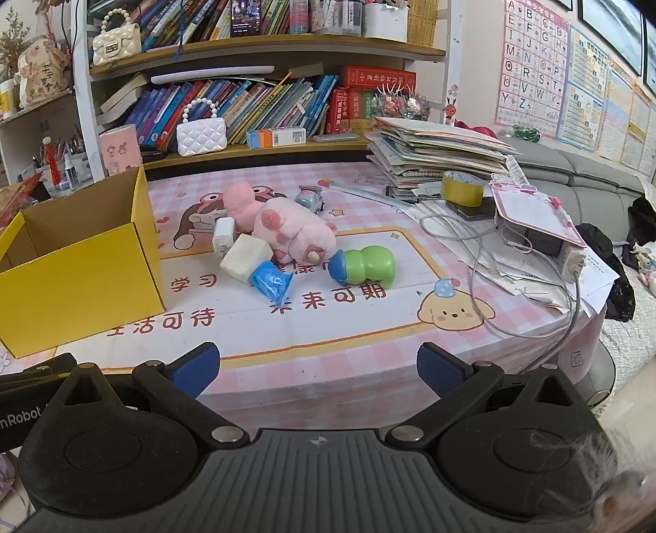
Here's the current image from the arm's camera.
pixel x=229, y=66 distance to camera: 65 centimetres
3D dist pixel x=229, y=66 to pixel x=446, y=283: 73 centimetres
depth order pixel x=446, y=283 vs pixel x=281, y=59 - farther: pixel x=281, y=59
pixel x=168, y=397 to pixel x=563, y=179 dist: 155 centimetres
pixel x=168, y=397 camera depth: 7 centimetres
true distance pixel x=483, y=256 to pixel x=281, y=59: 71 centimetres
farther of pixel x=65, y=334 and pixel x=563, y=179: pixel x=563, y=179
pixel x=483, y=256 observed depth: 41 centimetres
